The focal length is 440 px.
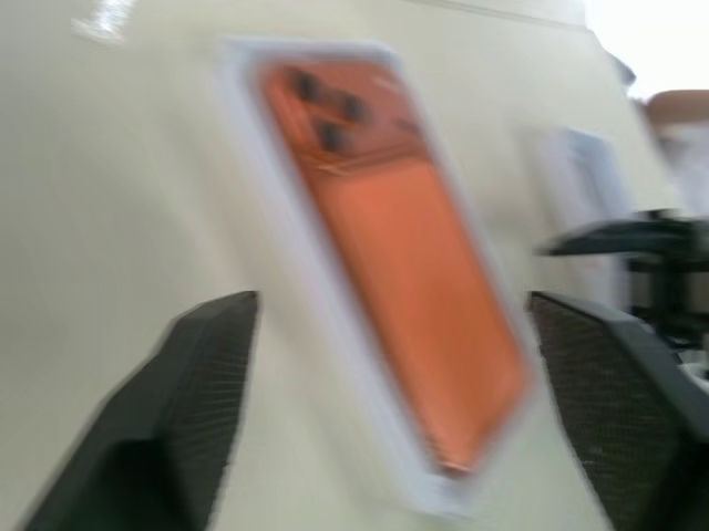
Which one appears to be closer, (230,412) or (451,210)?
(230,412)

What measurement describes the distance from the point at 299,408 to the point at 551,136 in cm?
31.8

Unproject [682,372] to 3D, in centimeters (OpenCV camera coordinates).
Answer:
(4.8, 1.6, 6.3)

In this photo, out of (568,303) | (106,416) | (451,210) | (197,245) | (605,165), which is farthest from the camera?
(605,165)

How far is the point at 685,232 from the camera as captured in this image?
0.22 meters

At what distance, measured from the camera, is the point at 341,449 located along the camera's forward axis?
146 mm

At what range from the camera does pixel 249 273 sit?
14.3 centimetres

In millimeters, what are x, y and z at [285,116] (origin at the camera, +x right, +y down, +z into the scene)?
(-24, -52, 150)

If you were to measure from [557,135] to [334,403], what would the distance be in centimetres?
32.0

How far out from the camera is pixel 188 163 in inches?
5.59

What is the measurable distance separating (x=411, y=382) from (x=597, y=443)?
0.08 m

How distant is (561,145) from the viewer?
36.2cm

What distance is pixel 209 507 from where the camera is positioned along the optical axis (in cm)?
7.0

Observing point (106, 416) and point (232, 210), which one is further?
point (232, 210)

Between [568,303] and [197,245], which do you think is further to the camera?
[197,245]

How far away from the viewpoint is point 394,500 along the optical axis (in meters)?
0.15

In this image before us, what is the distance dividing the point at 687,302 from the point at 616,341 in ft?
0.62

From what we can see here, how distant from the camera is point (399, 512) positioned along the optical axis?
0.499ft

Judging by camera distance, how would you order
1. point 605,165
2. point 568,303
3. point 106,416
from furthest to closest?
point 605,165 → point 568,303 → point 106,416

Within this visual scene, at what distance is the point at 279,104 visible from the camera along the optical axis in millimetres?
151

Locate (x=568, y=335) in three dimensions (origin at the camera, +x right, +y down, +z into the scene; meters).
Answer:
(0.041, 0.013, 0.084)

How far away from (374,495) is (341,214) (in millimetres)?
97

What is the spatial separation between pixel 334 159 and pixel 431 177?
56mm
